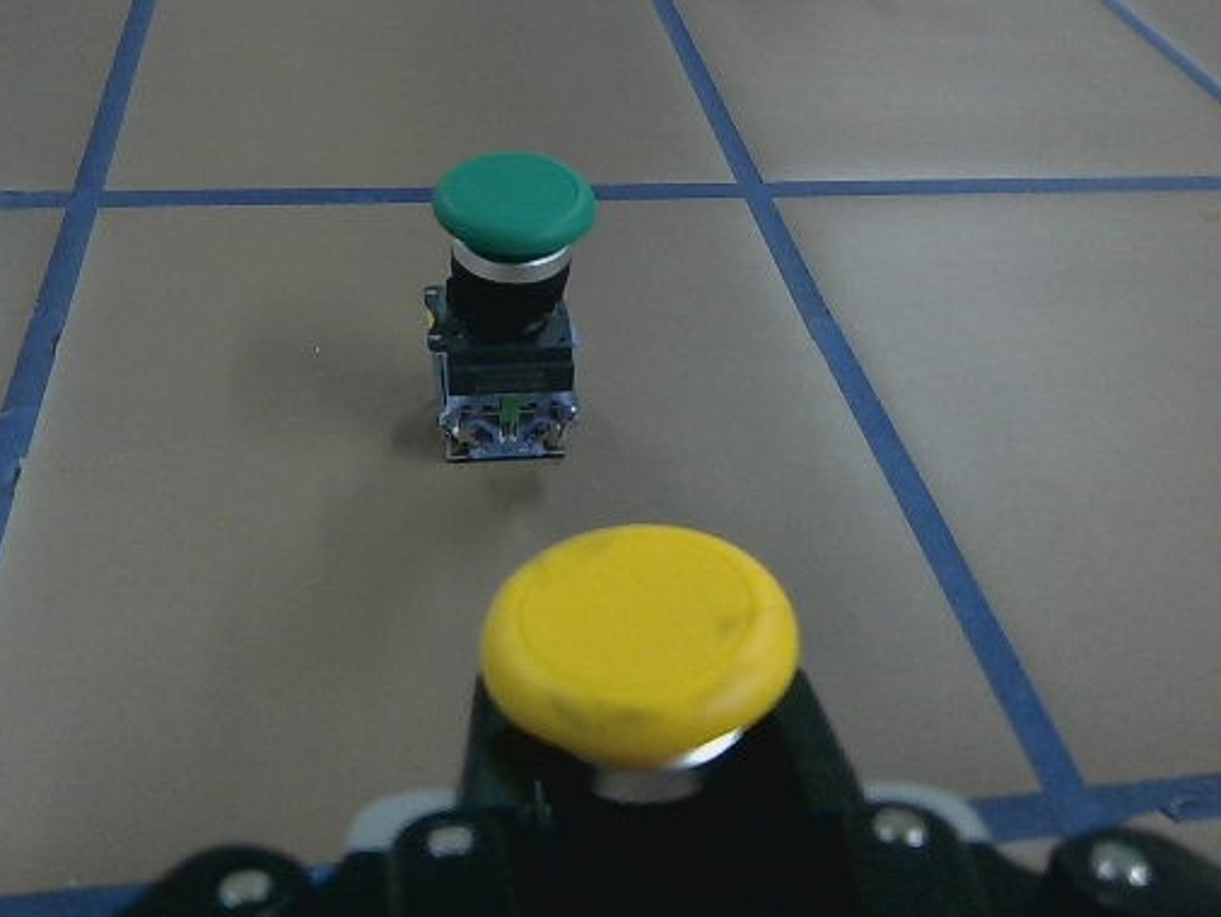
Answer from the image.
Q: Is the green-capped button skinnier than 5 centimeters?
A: Yep
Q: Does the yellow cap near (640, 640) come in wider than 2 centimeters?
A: Yep
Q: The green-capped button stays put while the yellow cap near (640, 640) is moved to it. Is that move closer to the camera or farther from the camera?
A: Farther
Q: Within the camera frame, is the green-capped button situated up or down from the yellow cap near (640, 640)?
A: Up
